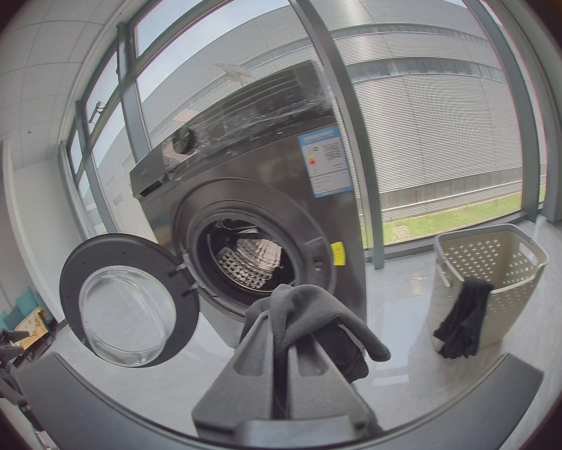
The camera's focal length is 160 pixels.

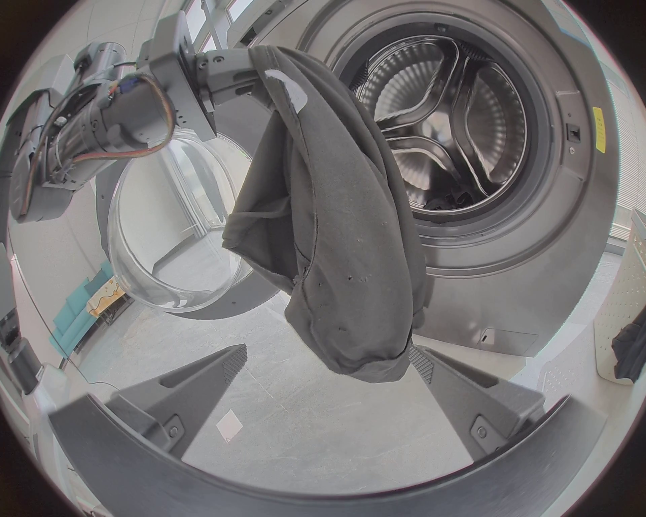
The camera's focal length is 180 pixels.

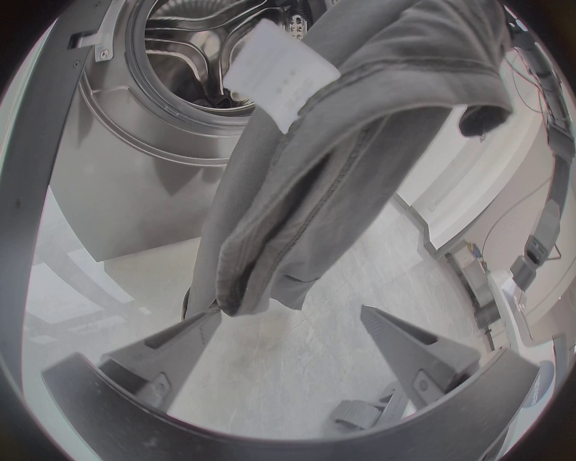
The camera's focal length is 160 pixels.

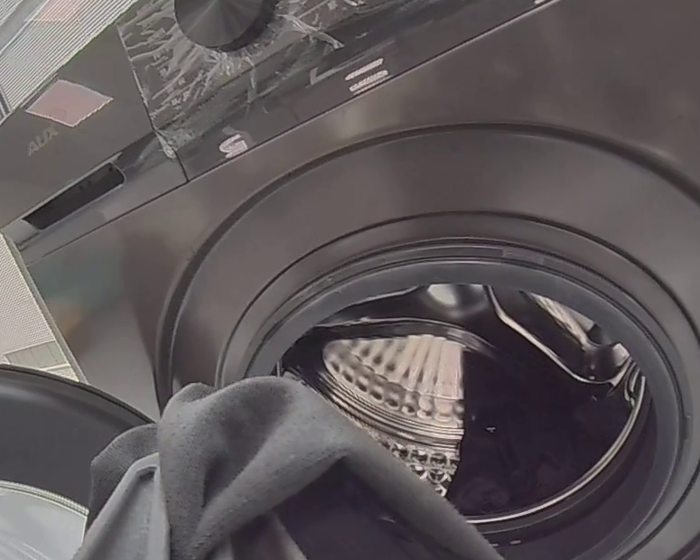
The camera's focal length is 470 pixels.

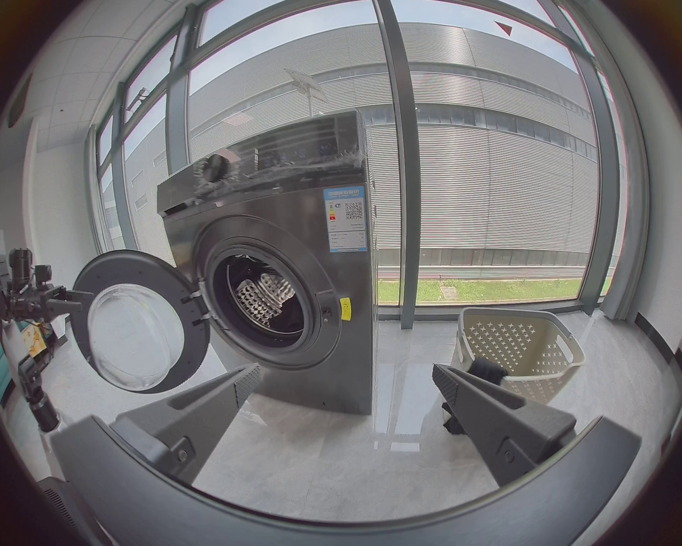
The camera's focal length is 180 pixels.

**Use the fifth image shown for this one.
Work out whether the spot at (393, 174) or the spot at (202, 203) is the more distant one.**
The spot at (393, 174).

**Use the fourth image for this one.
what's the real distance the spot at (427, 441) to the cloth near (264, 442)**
24.0 inches.

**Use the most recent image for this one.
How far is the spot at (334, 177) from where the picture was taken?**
10.9 inches.

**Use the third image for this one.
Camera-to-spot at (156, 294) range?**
10.5 inches.

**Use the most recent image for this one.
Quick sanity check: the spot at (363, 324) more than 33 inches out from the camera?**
No.

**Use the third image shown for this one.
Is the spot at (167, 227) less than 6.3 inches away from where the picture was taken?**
No.

